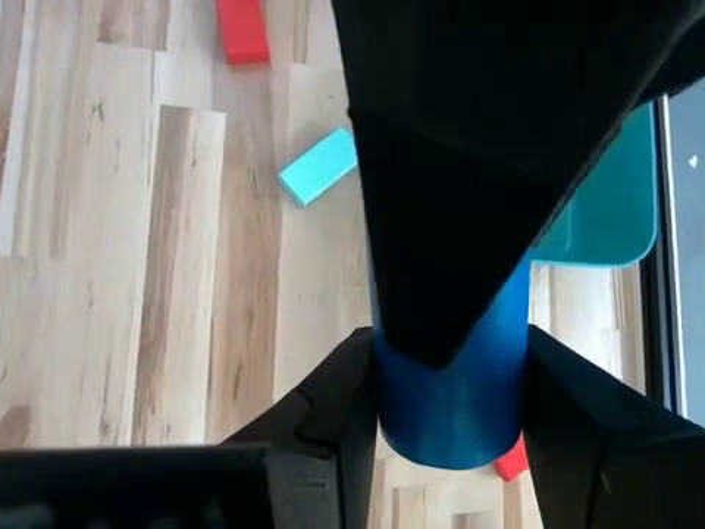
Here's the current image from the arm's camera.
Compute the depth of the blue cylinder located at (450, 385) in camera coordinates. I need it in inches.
Estimated at 3.1 inches.

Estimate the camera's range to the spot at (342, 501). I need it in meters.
Depth: 0.070 meters.

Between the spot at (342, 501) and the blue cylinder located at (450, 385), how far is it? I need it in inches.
Roughly 1.0 inches in a straight line.

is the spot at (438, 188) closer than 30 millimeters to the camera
No

